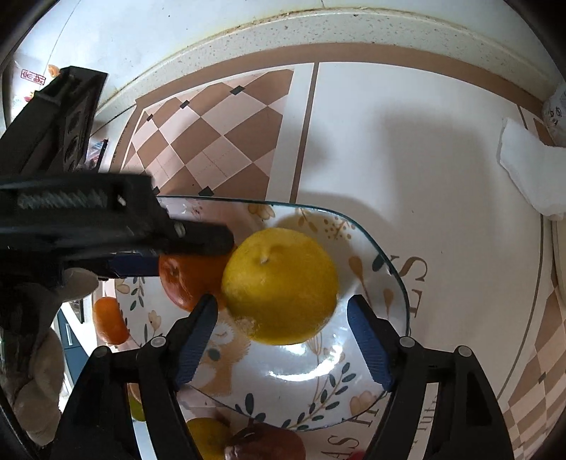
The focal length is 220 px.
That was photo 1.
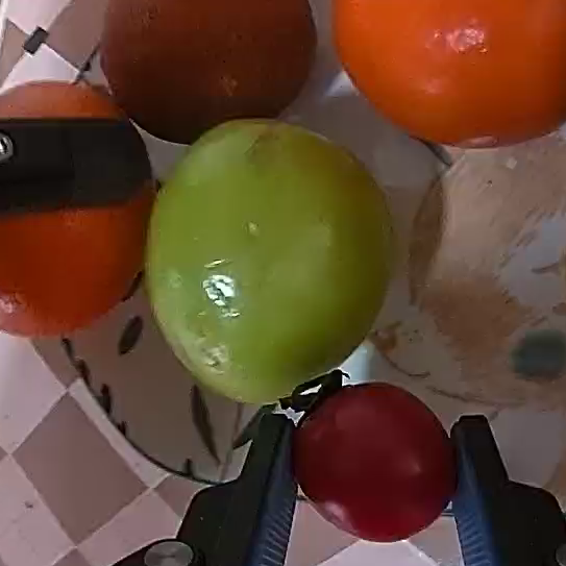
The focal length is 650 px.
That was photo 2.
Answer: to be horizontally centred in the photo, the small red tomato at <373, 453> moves left.
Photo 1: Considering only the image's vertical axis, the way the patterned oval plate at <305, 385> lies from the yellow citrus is down.
